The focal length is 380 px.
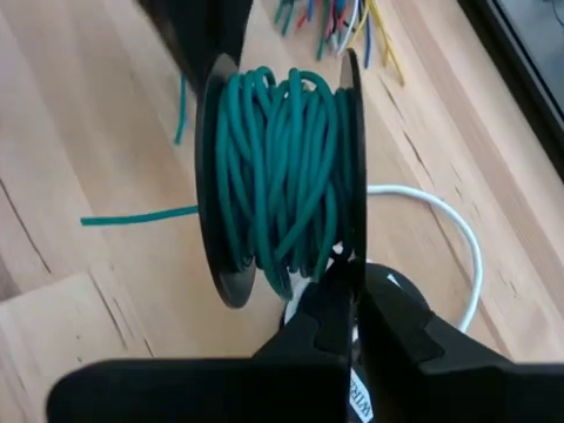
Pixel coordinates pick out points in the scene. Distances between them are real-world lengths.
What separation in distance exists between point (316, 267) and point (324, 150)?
3.0 cm

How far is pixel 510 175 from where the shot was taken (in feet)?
0.88

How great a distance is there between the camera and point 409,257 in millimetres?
218

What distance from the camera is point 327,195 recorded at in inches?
3.64

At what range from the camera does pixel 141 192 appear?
18.4 cm

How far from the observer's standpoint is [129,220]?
17.9 centimetres

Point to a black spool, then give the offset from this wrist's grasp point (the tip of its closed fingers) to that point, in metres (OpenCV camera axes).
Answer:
[357,153], offset (-0.004, -0.033, -0.020)

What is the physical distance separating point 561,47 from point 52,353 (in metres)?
2.35

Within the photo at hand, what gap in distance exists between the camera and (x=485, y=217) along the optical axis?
0.25 meters

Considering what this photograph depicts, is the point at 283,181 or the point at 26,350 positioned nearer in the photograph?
the point at 283,181

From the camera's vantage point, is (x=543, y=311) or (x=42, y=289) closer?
(x=42, y=289)

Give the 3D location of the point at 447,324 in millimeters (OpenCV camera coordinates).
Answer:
(30, 21, 67)

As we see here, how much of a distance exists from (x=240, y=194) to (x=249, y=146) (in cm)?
1.2

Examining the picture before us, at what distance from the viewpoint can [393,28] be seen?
273mm

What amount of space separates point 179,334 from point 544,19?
2355mm

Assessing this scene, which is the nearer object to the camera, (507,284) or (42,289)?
(42,289)

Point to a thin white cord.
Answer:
(474, 242)

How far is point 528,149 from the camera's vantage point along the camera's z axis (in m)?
0.28

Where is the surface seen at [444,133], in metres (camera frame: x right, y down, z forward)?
(0.115, -0.055, 0.259)
